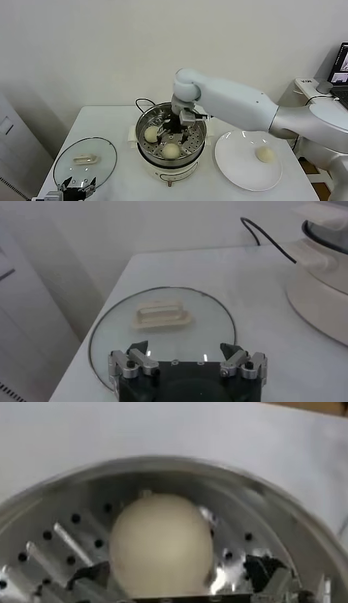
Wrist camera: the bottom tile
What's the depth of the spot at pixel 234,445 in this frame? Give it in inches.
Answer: 16.7 in.
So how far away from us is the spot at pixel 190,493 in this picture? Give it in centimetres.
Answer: 26.2 cm.
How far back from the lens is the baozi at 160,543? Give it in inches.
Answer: 8.4 in.
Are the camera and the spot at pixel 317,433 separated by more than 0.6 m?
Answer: Nope.
